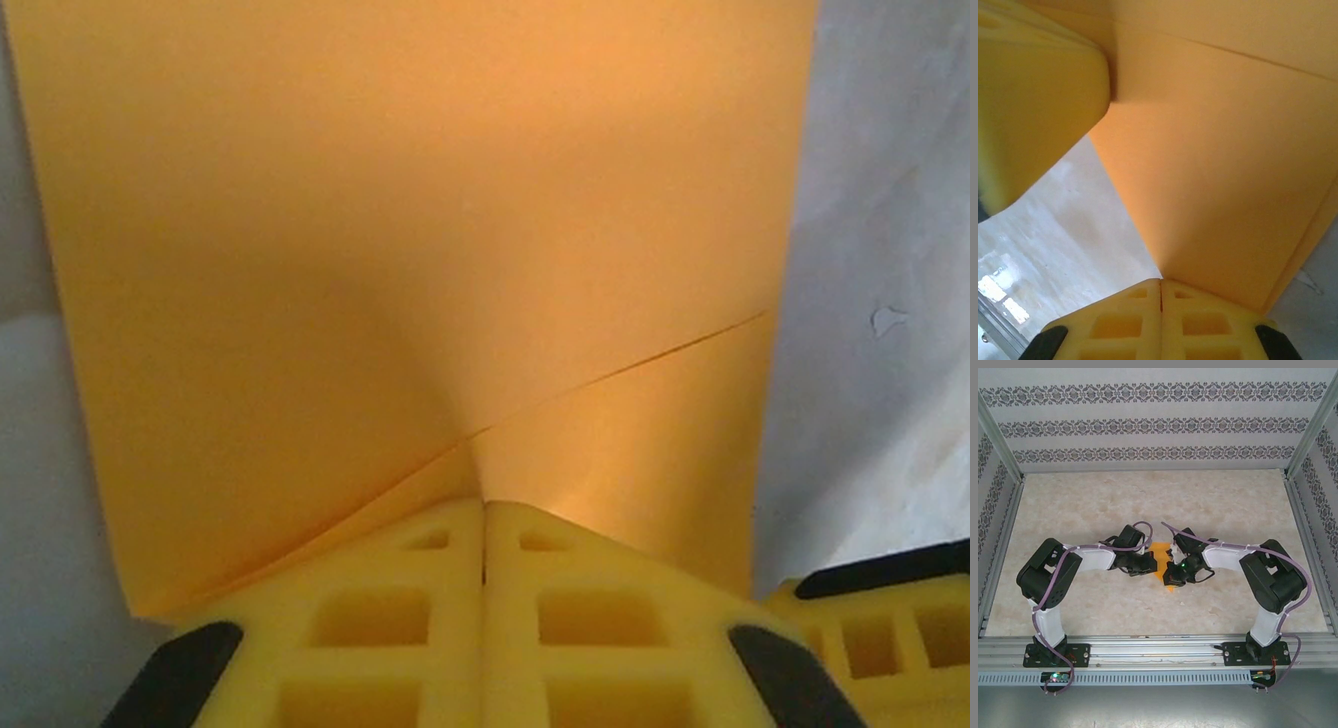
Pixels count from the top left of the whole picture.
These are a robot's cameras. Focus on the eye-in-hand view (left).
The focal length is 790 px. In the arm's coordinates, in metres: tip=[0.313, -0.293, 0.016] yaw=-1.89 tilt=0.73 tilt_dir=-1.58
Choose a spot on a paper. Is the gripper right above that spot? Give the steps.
Paper: pixel (411, 128)
Spot straight below the gripper: (477, 537)
Gap right in the image ≈ -0.010 m
Gap up in the image ≈ 0.049 m
Image right, in the arm's axes = (cos(yaw), sin(yaw)) = (cos(-1.89), sin(-1.89)) = (-0.314, -0.949)
Image up, in the arm's axes = (-sin(yaw), cos(yaw)) = (0.949, -0.314)
Move = gap right × image right + gap up × image up = -0.010 × (-0.314, -0.949) + 0.049 × (0.949, -0.314) = (0.050, -0.006) m
New position = tip + move = (0.313, -0.293) + (0.050, -0.006) = (0.363, -0.299) m
Distance to move = √(0.050² + (-0.006)²) = 0.050 m
Lined up (within 0.02 m)? 0.050 ≥ 0.02, so no
